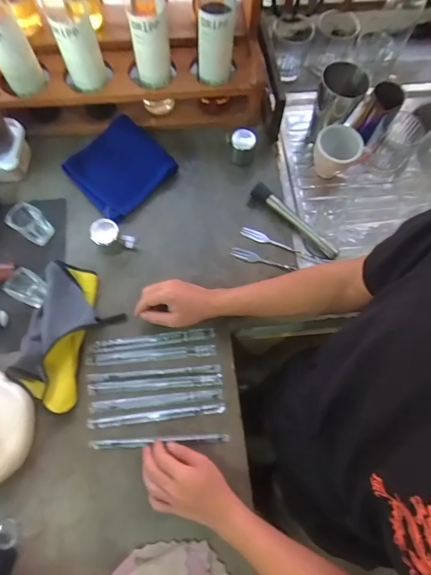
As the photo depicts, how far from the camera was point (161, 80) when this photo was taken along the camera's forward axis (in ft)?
2.110

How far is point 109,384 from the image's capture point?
559 millimetres

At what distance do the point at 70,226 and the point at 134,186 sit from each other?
143mm

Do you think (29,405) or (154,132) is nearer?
(29,405)

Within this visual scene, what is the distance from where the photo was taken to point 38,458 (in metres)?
0.528

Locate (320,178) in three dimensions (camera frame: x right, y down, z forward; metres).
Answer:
(0.221, -0.231, 0.720)

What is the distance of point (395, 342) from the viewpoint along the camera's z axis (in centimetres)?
30.0

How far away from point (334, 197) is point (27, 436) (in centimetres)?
69.8

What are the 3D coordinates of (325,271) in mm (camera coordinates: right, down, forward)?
(163, -24, 505)

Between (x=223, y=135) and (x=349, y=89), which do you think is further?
(x=223, y=135)

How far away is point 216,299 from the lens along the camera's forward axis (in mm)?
557

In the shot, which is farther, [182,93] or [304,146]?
[304,146]

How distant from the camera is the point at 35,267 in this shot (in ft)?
2.051

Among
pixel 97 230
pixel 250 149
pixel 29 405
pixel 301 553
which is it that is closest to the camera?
pixel 301 553

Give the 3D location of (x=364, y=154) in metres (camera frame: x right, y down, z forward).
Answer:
(0.299, -0.268, 0.687)

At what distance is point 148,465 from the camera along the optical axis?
1.620 feet

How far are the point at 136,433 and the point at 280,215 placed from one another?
46.1cm

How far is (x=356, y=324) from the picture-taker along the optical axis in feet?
1.252

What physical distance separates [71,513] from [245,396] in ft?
3.011

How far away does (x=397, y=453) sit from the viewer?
0.276m

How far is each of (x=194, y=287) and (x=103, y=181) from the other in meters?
0.273

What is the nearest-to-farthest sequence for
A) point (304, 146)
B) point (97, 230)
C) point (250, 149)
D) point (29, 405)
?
point (29, 405) < point (97, 230) < point (250, 149) < point (304, 146)

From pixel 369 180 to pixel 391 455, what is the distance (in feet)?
1.986
